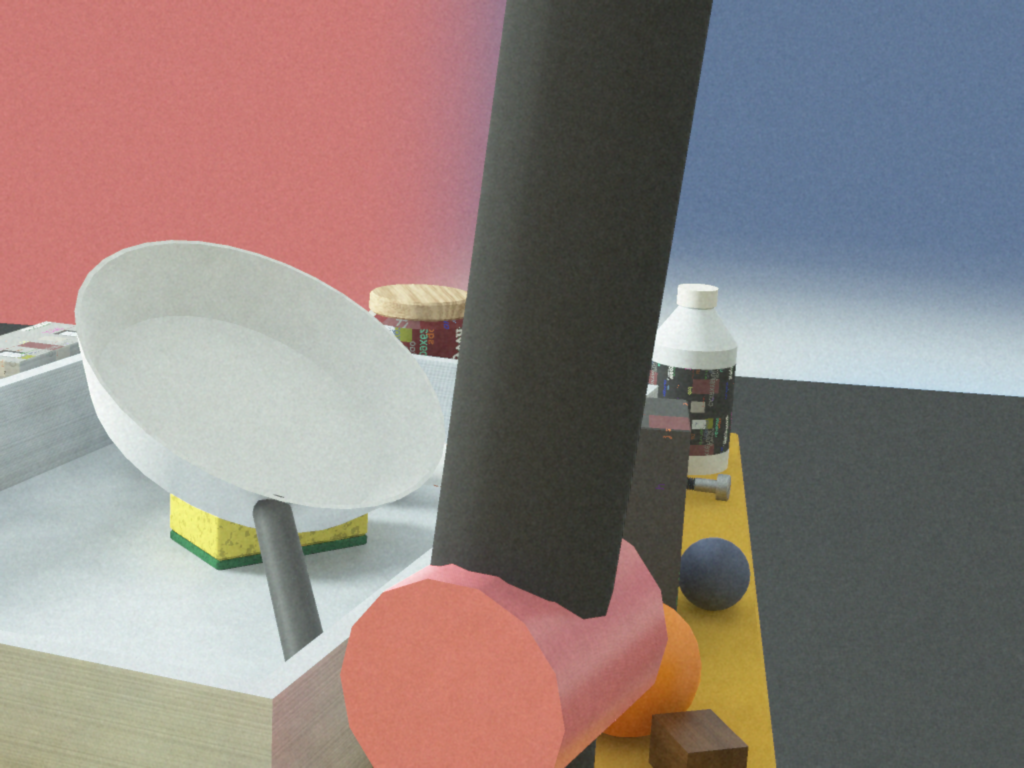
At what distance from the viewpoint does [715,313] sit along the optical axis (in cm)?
124.8

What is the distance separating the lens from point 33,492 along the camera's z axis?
1.119 metres

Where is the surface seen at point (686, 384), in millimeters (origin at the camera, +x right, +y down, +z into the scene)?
(130, 0, 1235)

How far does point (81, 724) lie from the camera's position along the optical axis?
0.684m

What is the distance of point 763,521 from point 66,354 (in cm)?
291.5

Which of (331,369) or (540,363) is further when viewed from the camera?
(331,369)

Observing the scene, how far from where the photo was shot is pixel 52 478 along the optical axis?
3.778 ft

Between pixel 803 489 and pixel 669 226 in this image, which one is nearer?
pixel 669 226

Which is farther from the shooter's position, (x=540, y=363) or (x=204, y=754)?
(x=204, y=754)

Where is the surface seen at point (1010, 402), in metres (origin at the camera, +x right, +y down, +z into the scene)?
(1.594, 0.059, 5.315)

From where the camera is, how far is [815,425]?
489.9 centimetres

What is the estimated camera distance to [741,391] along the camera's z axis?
207.64 inches

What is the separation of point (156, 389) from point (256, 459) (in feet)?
0.246

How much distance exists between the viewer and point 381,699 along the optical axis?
22.66 inches

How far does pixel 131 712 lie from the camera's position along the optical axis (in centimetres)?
67.4

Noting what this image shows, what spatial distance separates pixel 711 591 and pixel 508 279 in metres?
0.459

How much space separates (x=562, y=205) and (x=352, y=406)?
58.6cm
